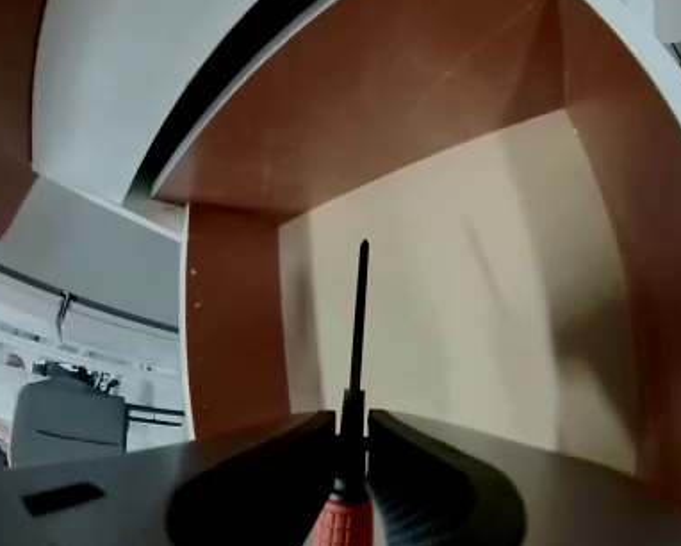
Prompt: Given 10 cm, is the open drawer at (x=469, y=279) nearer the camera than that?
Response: no

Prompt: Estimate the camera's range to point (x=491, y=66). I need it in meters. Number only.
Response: 0.101

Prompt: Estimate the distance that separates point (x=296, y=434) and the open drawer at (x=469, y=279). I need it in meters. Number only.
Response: 0.130

